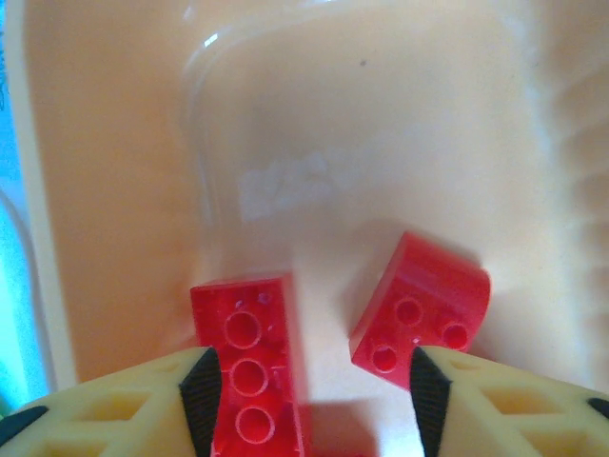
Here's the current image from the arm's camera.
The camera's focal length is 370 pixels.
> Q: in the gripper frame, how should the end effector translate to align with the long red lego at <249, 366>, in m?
left 0.021 metres; down 0.020 metres
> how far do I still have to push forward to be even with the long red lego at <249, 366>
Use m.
0.019 metres
